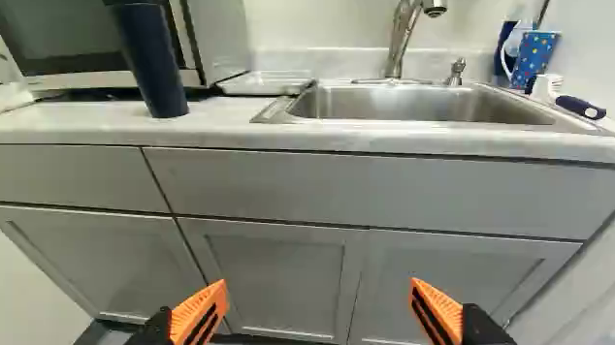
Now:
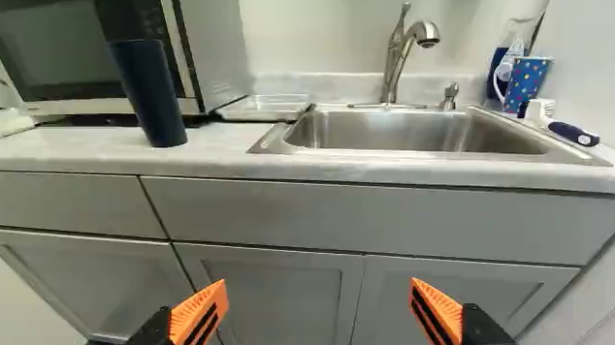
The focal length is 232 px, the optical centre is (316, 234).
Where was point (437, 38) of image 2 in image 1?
[445, 7]
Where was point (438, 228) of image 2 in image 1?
[442, 200]
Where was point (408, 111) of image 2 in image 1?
[414, 87]
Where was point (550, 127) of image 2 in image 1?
[557, 102]
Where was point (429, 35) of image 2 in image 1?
[436, 3]
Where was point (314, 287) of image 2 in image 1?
[317, 263]
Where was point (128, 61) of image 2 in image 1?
[129, 26]
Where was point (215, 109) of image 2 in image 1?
[216, 83]
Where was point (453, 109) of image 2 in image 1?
[459, 85]
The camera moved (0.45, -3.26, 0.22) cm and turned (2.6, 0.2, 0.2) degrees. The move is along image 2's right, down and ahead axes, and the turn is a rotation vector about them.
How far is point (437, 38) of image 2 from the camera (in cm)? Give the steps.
Same point in image 1: (445, 7)
Lens distortion: too large to triangulate
Depth by eye ≈ 50.5 cm
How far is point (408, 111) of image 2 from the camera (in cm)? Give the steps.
Same point in image 1: (414, 87)
Lens distortion: small
Corrected for the turn = (414, 87) rotated by (-2.6, -0.2, -0.2) degrees = (410, 101)
Disparity in y = 101 - 111 = -10 px
Pixels from centre = 101 - 234 = -133 px
Depth = (focal length × move down - pixels from centre × move ahead) / disparity = (232 × (-3.26) - (-133) × 0.22) / (-10) = (-756.32 - (-29.26)) / (-10) = -727.06 / (-10) = 72.7 cm
